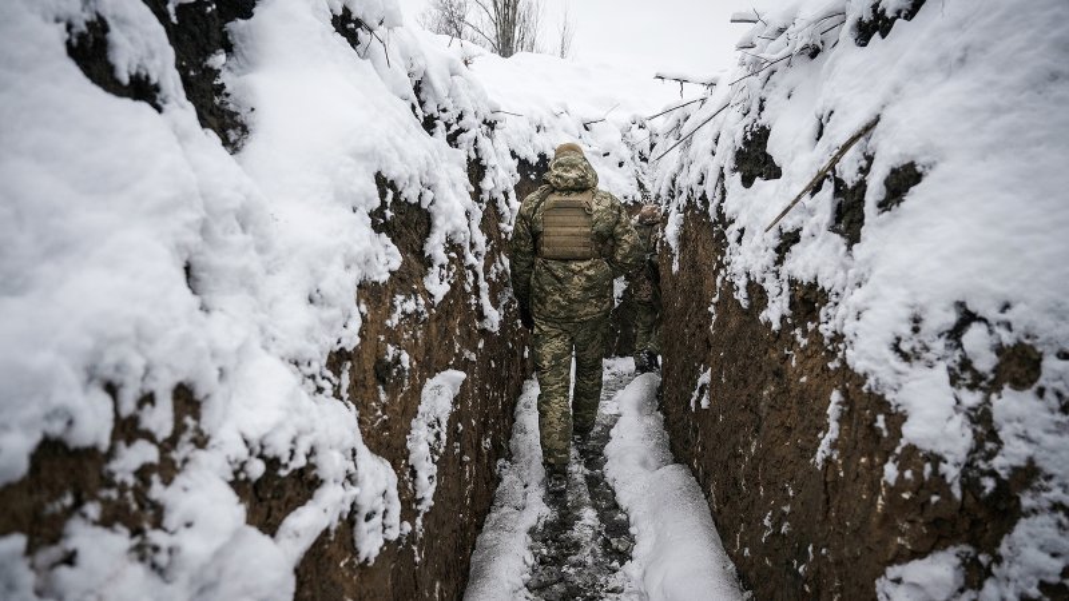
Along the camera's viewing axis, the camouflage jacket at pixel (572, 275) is three hundred six centimetres out.
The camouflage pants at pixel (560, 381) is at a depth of three hundred seven centimetres.
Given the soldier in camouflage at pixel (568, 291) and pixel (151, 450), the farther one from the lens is the soldier in camouflage at pixel (568, 291).
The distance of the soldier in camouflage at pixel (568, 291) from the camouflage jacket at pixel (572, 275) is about nine centimetres.
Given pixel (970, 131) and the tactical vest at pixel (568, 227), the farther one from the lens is the tactical vest at pixel (568, 227).
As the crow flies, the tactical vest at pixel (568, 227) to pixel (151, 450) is two hundred fifteen centimetres.
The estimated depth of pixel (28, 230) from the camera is one hundred sixteen centimetres.
